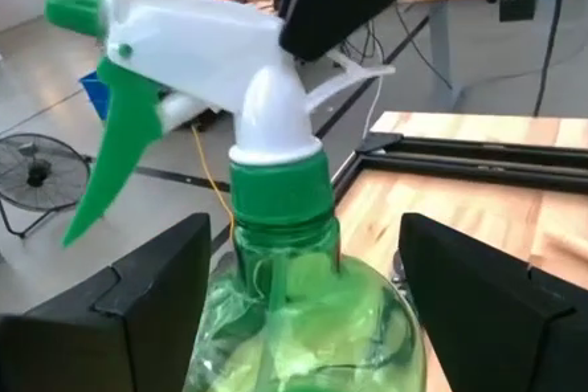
<question>In the wrist image, what vertical offset does the green spray bottle located at x=311, y=334 have from the end effector's pointing axis? Answer in inches. Format: JSON Positive means up.</question>
<answer>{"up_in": -1.2}</answer>
